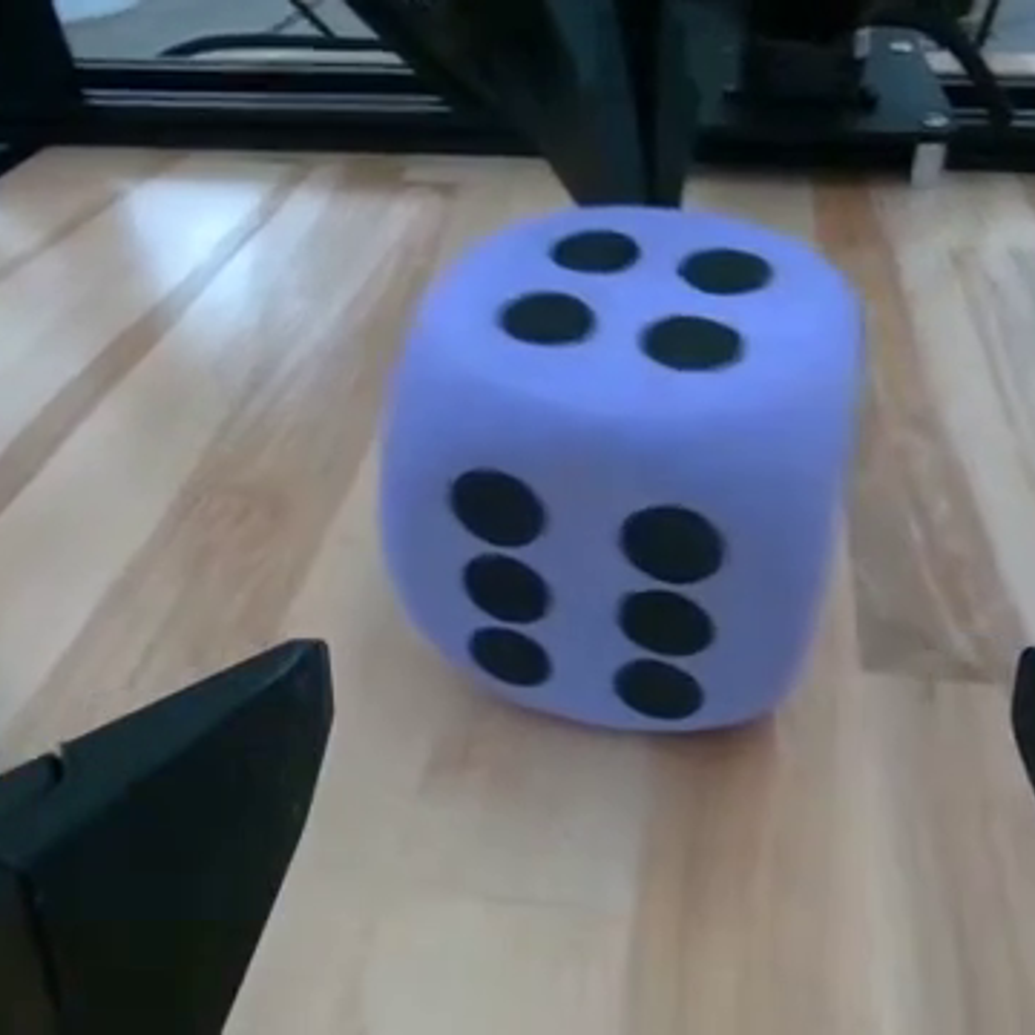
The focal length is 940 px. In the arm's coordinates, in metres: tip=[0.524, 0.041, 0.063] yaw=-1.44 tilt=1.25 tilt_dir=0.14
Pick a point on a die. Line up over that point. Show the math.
Die: pixel (619, 475)
Where the gripper would land: (663, 974)
Gap right in the picture ≈ -0.006 m
Gap up in the picture ≈ 0.043 m
Picture right, in the arm's axes = (cos(yaw), sin(yaw)) = (cos(-1.44), sin(-1.44)) = (0.130, -0.991)
Picture up, in the arm's axes = (-sin(yaw), cos(yaw)) = (0.991, 0.130)
Move = gap right × picture right + gap up × picture up = -0.006 × (0.130, -0.991) + 0.043 × (0.991, 0.130) = (0.042, 0.012) m
Goal = tip + move = (0.524, 0.041) + (0.042, 0.012) = (0.566, 0.053) m
Length of the move = √(0.042² + 0.012²) = 0.044 m
Lined up before the move (within 0.02 m)? 0.044 ≥ 0.02, so no
